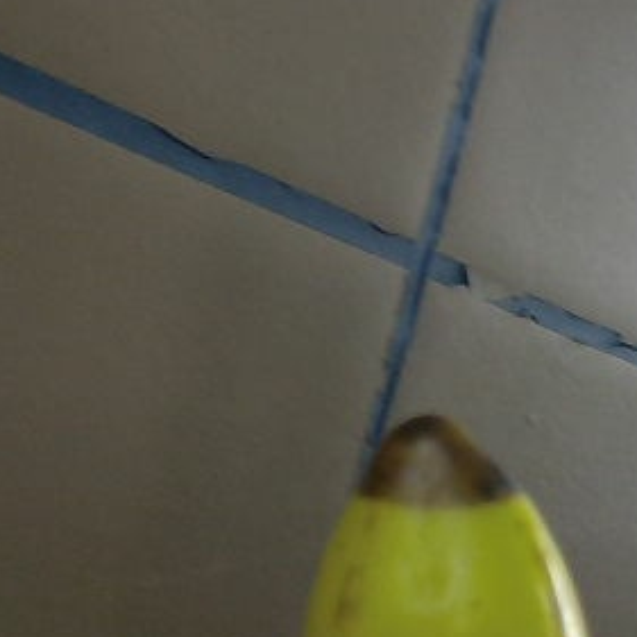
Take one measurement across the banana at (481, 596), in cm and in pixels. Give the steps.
Actual size ≈ 4.2 cm
Edges: (313, 596), (574, 596)
Size in the image = 574 − 313 = 261 px
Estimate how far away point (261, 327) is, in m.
0.333
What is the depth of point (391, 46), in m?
0.357
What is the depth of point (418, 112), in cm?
36.7
